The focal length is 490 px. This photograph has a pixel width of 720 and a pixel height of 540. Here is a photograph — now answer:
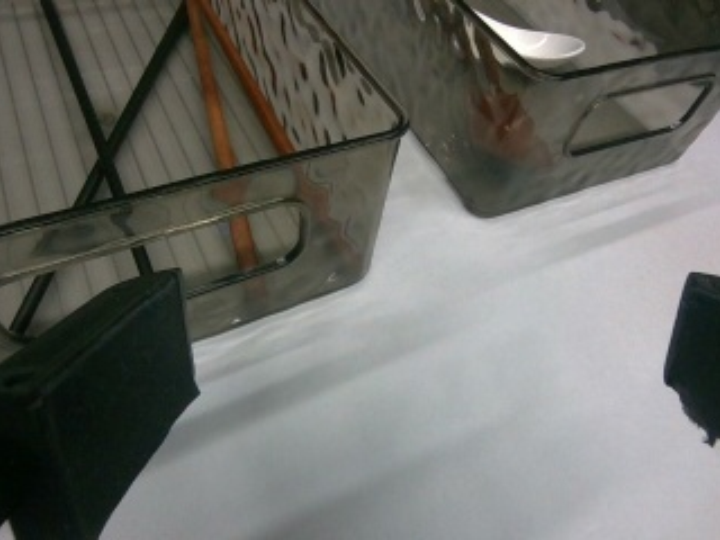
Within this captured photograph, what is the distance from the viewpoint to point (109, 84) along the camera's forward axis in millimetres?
253

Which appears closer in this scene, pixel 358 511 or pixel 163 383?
pixel 163 383

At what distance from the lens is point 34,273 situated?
4.61 inches

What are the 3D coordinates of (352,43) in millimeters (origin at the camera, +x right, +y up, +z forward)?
(-4, 135, 291)

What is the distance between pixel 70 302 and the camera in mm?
181

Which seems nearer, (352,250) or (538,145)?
(352,250)

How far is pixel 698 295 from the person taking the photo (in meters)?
0.076

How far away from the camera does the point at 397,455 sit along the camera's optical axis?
0.163m

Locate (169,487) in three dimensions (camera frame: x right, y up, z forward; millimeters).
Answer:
(-57, -66, 150)

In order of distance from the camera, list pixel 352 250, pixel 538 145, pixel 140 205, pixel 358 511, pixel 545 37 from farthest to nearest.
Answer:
pixel 545 37, pixel 538 145, pixel 352 250, pixel 358 511, pixel 140 205

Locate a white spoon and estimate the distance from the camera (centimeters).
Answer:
(536,46), 30.3 centimeters

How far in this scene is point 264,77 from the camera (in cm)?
24.5

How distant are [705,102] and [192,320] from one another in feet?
0.840

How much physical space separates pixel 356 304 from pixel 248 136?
10.6cm

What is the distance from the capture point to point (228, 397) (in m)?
0.168

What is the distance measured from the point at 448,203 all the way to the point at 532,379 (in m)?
0.092

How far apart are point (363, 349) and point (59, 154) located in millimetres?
161

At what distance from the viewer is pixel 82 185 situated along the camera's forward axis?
21.3 centimetres
